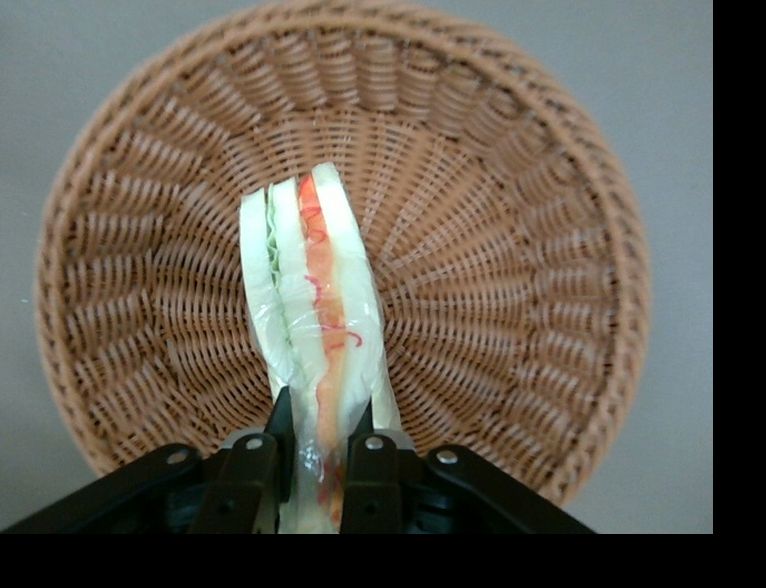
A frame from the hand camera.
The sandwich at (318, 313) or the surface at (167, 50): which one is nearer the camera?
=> the sandwich at (318, 313)
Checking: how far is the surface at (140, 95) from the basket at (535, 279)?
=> roughly 0.218 meters
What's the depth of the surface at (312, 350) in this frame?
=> roughly 0.151 meters
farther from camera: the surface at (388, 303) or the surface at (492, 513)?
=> the surface at (388, 303)
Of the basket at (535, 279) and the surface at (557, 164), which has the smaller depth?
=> the surface at (557, 164)
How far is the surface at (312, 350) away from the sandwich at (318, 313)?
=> roughly 0.014 meters
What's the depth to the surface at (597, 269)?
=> roughly 0.209 meters
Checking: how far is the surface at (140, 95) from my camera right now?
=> roughly 0.190 meters
